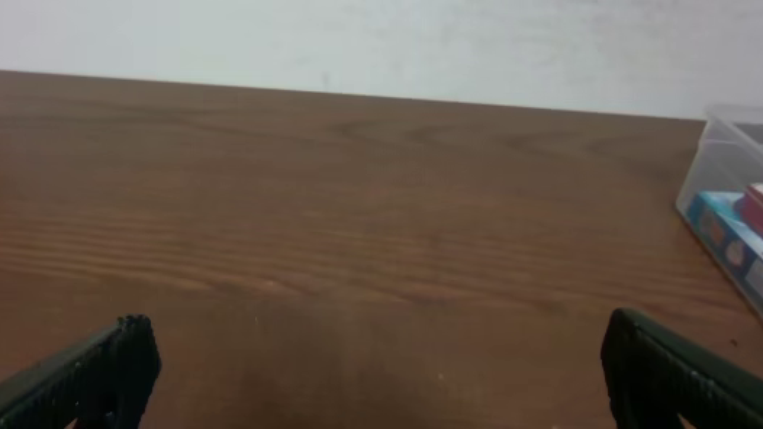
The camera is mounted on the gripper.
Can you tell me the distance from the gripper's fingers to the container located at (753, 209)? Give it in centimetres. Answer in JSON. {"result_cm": 38.7}
